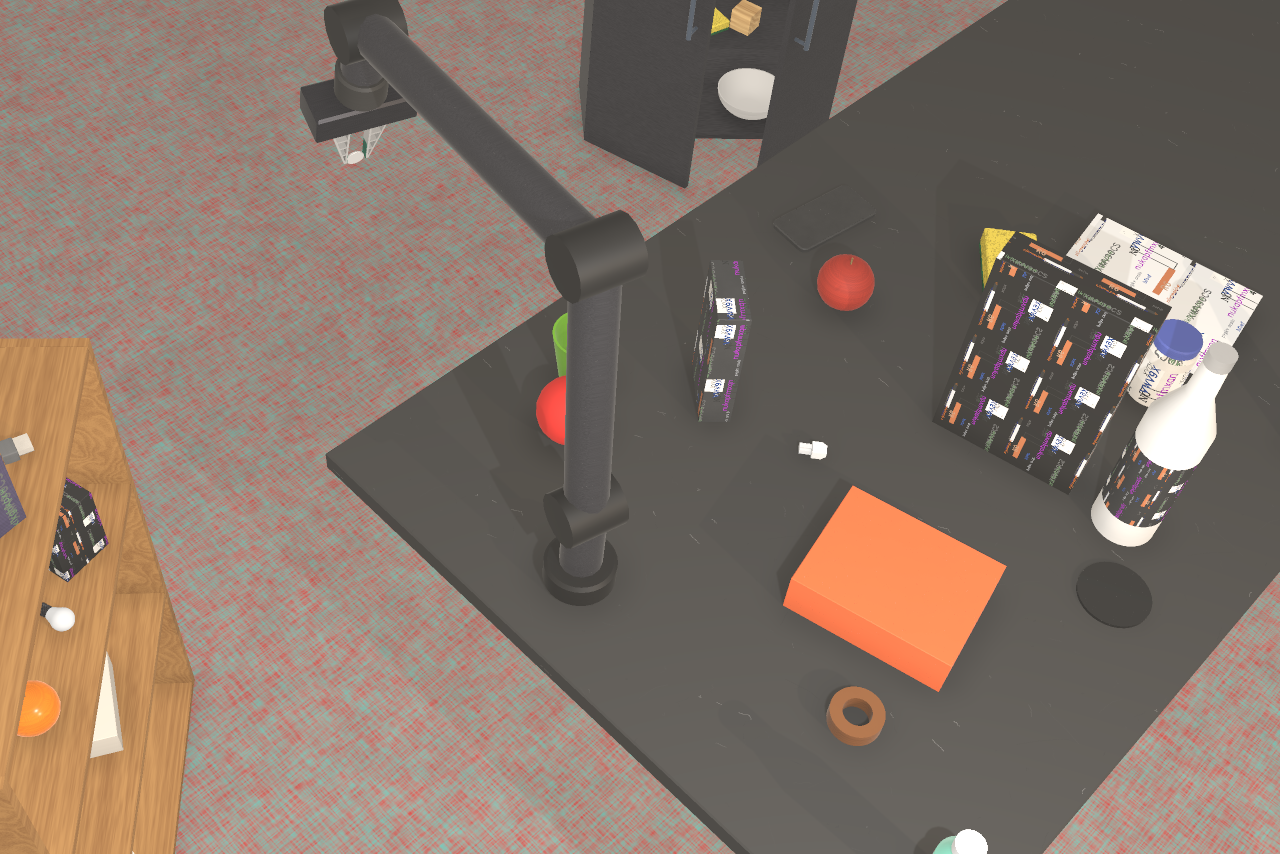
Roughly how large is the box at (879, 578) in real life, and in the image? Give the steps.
Real size ~ 19.0 cm
Endpoints: (815, 543), (972, 629)
Size in pixels = sqrt((972 - 815)**2 + (629 - 543)**2) = 179 px
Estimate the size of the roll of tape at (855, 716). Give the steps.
Real size ~ 5.9 cm
Endpoints: (830, 703), (881, 729)
Size in pixels = sqrt((881 - 830)**2 + (729 - 703)**2) = 57 px
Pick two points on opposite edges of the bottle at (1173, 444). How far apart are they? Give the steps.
Real size ~ 7.4 cm
Endpoints: (1139, 423), (1199, 461)
Size in pixels = sqrt((1199 - 1139)**2 + (461 - 423)**2) = 71 px
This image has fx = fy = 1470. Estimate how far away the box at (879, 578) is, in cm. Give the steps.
Distance from the camera = focal length * real size / size in pixels = 1470 * 19.0 / 179 = 156.0 cm
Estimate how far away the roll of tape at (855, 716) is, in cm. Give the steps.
Distance from the camera = focal length * real size / size in pixels = 1470 * 5.9 / 57 = 152.2 cm
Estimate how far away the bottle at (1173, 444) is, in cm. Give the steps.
Distance from the camera = focal length * real size / size in pixels = 1470 * 7.4 / 71 = 153.2 cm
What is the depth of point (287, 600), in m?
2.61
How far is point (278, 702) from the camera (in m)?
2.49
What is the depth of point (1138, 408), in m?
1.85
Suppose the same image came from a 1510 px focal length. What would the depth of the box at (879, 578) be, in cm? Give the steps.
Distance from the camera = focal length * real size / size in pixels = 1510 * 19.0 / 179 = 160.3 cm
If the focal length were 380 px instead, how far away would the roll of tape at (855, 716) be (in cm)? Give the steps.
Distance from the camera = focal length * real size / size in pixels = 380 * 5.9 / 57 = 39.3 cm
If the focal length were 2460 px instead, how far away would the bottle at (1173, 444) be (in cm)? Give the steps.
Distance from the camera = focal length * real size / size in pixels = 2460 * 7.4 / 71 = 256.4 cm
